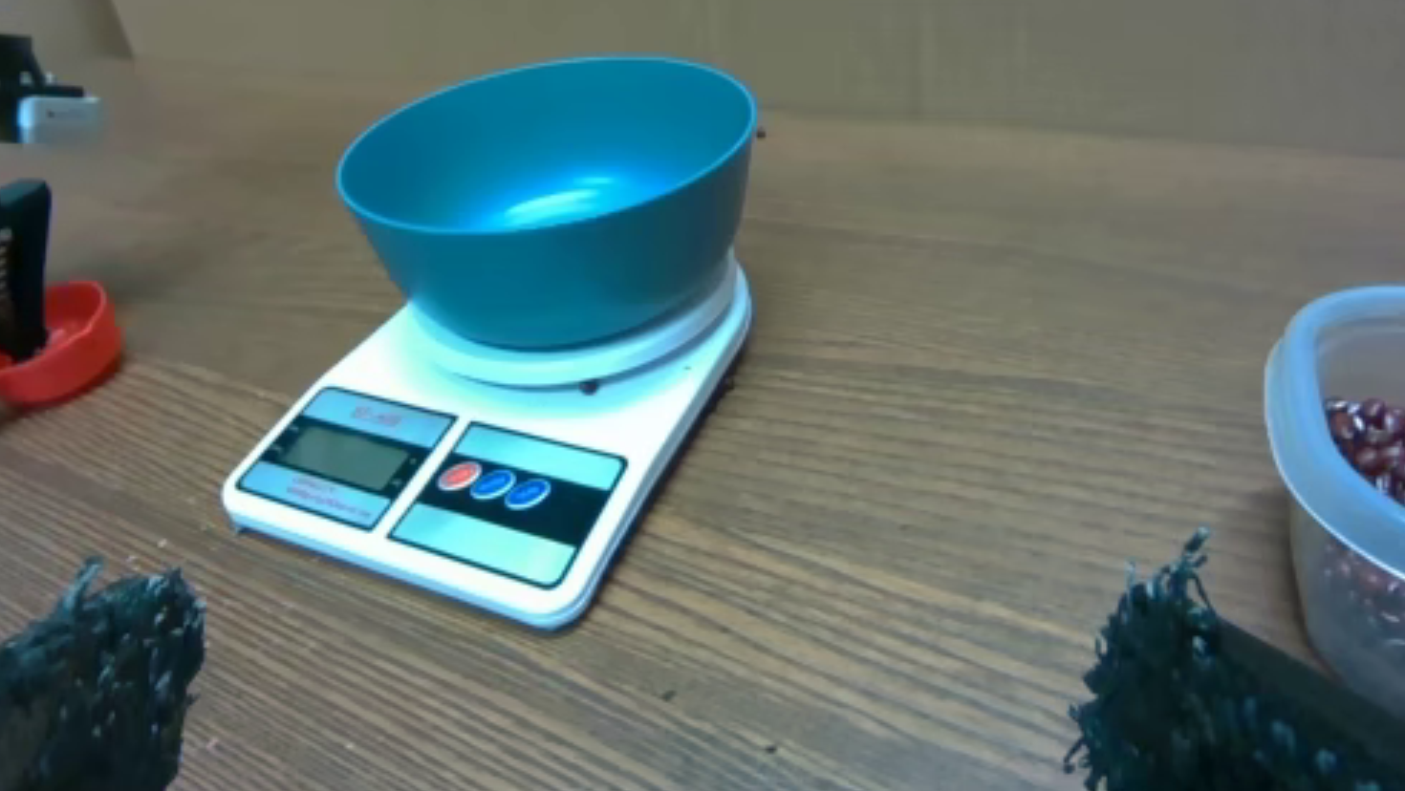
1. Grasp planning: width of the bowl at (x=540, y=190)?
Roughly 13.6 cm.
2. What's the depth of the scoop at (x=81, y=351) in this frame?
Close to 43.1 cm.
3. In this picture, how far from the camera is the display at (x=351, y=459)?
The display at (x=351, y=459) sits about 34.7 cm away.
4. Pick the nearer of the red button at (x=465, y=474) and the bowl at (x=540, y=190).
The red button is in front.
